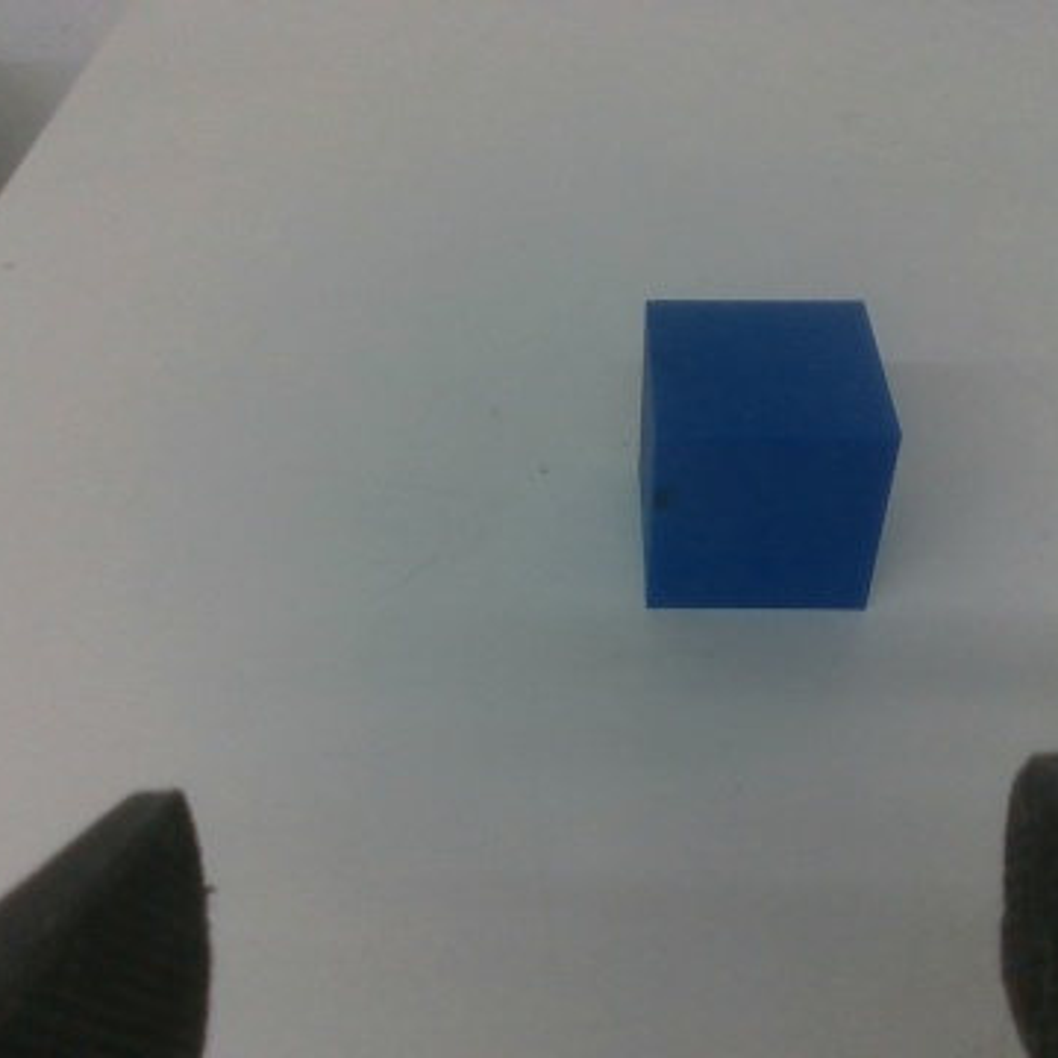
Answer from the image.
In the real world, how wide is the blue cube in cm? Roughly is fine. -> It's about 5 cm across.
